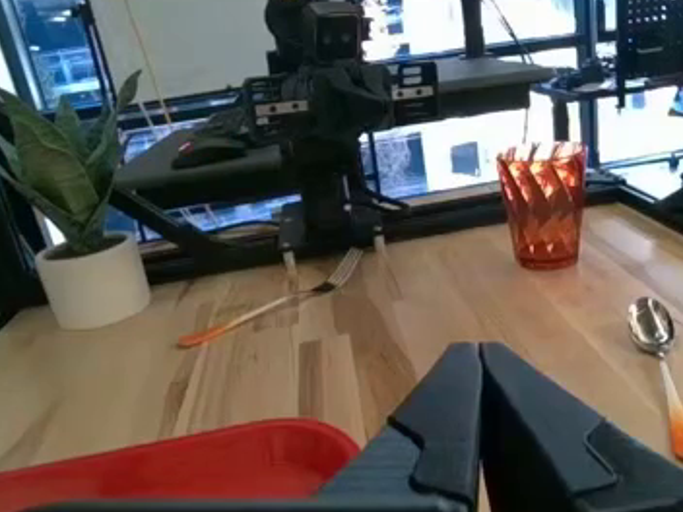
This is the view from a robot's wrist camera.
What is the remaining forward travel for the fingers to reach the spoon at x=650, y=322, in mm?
337 millimeters.
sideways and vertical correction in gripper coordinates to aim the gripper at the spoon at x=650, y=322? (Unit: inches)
Right by 6.4 inches, down by 6.2 inches.
